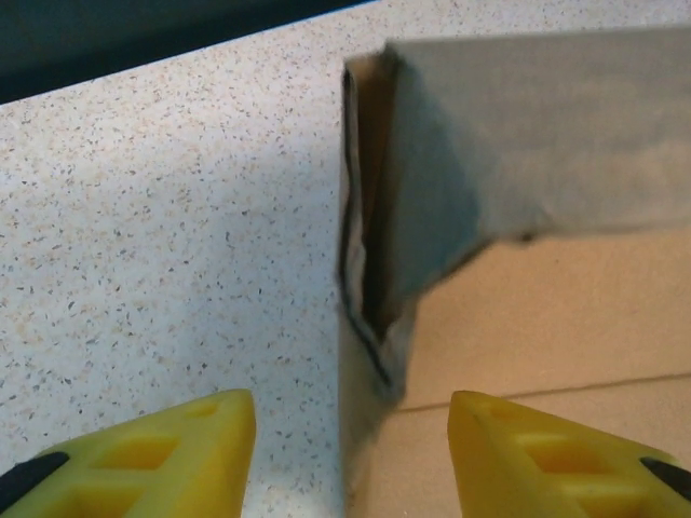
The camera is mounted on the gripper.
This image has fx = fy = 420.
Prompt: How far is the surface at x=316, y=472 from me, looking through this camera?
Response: 18cm.

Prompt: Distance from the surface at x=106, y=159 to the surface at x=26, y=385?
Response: 14cm.

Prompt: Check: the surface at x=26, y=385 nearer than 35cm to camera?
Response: Yes.

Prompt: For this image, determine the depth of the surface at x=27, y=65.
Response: 30cm.

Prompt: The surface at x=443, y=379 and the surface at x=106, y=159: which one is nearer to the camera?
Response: The surface at x=443, y=379.

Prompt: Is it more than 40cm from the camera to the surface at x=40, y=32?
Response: No.

